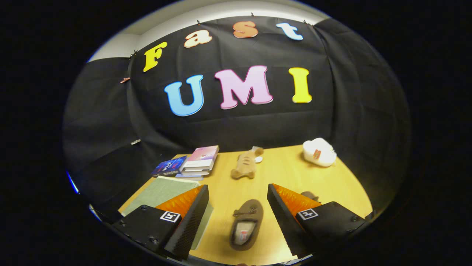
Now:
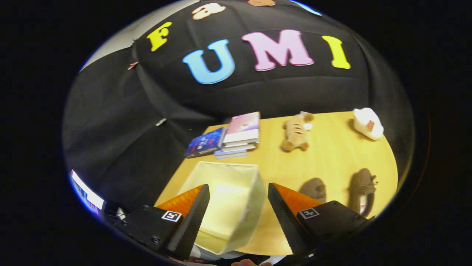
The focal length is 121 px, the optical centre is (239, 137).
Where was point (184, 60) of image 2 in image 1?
[165, 89]
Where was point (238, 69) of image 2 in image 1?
[206, 105]
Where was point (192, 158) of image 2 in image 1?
[158, 177]
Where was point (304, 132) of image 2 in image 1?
[251, 164]
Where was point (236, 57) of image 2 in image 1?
[206, 94]
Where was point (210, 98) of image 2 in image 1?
[180, 129]
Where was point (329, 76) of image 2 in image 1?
[287, 112]
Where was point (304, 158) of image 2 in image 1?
[249, 185]
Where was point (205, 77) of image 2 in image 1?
[179, 108]
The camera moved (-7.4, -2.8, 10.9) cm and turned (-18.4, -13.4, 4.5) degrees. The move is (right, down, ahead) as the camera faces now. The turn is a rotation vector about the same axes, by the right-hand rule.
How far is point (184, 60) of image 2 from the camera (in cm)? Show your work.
Match in image 1: (165, 89)
Lens distortion: too large to triangulate
Depth ~ 58.1 cm
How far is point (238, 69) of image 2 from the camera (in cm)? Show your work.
Match in image 1: (206, 105)
Lens distortion: too large to triangulate
Depth ~ 60.7 cm
